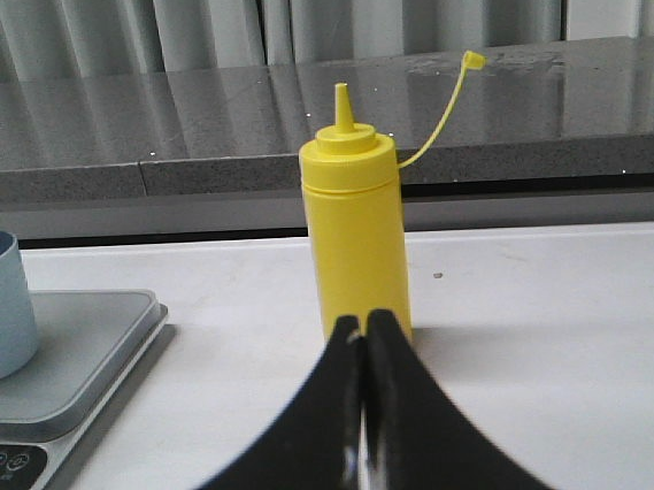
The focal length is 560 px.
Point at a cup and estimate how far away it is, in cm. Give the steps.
Location: (18, 335)
Endpoints: (18, 251), (18, 368)
Span in the image = 368 − 251 = 117 px
True span ≈ 8.0 cm
Distance = focal length × true span ÷ span in the image = 560 × 8.0 ÷ 117 = 38.3 cm
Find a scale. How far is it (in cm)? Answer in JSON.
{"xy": [95, 334], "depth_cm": 42.1}
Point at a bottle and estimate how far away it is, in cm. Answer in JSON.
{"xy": [351, 182], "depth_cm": 30.9}
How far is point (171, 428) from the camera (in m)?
0.373
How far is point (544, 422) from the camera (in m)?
0.346
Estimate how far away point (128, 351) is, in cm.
41.3
